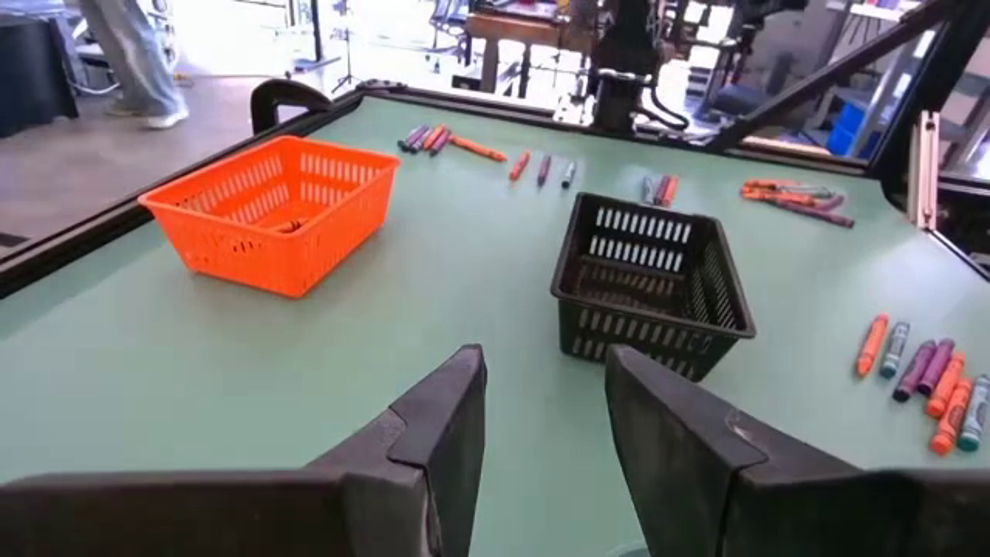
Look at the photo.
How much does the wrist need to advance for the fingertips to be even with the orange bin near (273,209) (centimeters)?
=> 34.7
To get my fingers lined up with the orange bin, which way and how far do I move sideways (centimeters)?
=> 21.6 to the left
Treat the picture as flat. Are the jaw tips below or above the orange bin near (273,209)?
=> below
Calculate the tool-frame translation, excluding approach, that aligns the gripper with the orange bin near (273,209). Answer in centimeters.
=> 21.6 to the left, 3.7 down
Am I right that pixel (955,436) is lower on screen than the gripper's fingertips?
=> yes
